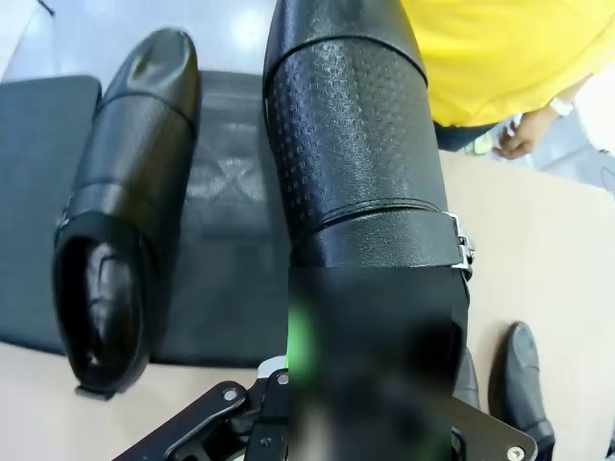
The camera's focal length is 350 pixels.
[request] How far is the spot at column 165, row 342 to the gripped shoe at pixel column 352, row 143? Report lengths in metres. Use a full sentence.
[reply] Taking depth into account, the spot at column 165, row 342 and the gripped shoe at pixel column 352, row 143 are 0.241m apart.
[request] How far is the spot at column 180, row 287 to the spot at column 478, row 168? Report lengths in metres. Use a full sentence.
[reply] Taking depth into account, the spot at column 180, row 287 and the spot at column 478, row 168 are 0.416m apart.
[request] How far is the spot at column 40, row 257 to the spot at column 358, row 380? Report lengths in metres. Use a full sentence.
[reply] Taking depth into account, the spot at column 40, row 257 and the spot at column 358, row 380 are 0.289m apart.
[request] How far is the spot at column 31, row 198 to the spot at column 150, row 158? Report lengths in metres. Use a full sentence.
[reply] Taking depth into account, the spot at column 31, row 198 and the spot at column 150, row 158 are 0.145m apart.
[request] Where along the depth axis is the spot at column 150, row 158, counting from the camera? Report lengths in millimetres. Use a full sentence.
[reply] From the viewpoint of this photo, the spot at column 150, row 158 is 203mm away.
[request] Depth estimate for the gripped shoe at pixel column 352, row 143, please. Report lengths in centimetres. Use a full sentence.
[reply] Relative to the camera, the gripped shoe at pixel column 352, row 143 sits at a depth of 11.6cm.
